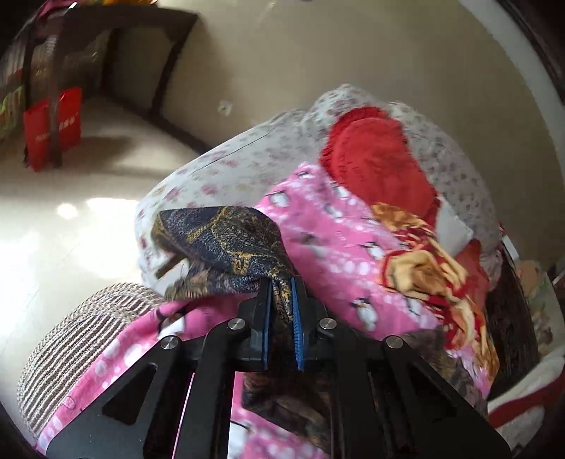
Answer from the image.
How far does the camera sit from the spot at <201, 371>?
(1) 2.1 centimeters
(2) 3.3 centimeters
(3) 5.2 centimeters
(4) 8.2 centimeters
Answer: (3) 5.2 centimeters
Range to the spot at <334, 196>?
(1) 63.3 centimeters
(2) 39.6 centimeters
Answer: (2) 39.6 centimeters
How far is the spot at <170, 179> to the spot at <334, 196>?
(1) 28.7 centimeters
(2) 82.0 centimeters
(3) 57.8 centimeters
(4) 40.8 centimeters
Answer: (1) 28.7 centimeters
